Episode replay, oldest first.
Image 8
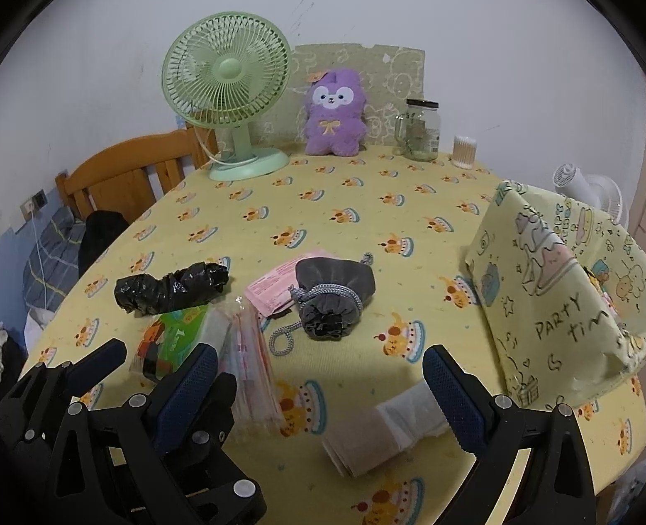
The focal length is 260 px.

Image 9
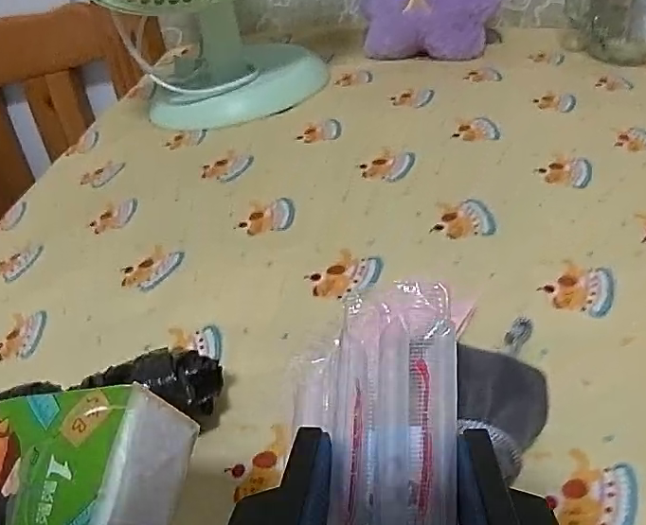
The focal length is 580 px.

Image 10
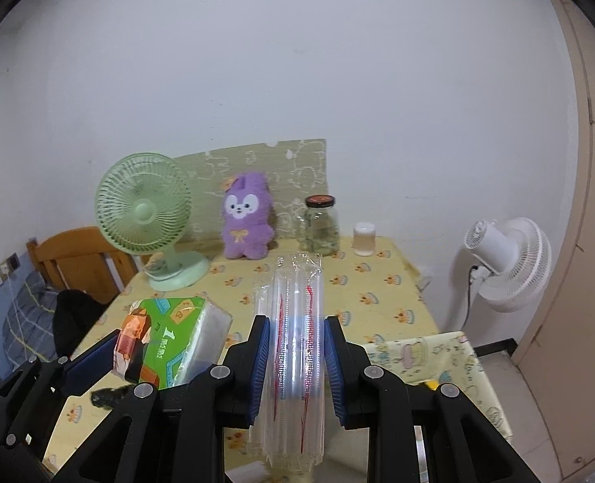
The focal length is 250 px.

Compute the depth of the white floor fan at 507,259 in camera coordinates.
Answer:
51.3 centimeters from the camera.
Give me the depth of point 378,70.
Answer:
I'd estimate 52.5 centimeters.
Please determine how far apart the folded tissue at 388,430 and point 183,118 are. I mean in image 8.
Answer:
47.5 centimeters
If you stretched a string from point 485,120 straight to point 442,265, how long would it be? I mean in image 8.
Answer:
Somewhere around 56.4 centimeters.
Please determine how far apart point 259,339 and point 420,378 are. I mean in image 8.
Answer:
About 11.4 centimeters apart.
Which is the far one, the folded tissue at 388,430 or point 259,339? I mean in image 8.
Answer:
Point 259,339 lies farther out.
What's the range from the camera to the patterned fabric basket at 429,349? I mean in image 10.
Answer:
Close to 24.1 centimeters.
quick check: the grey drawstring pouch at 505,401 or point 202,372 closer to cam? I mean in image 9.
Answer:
It looks like the grey drawstring pouch at 505,401 is nearer.
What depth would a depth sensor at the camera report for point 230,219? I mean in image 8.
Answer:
I'd say 32.6 centimeters.
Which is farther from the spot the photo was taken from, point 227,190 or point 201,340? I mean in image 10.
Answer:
Probably point 227,190.
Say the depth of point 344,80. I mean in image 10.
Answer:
The depth is 54.7 centimeters.
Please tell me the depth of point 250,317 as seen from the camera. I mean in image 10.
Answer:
Point 250,317 sits about 44.5 centimeters away.
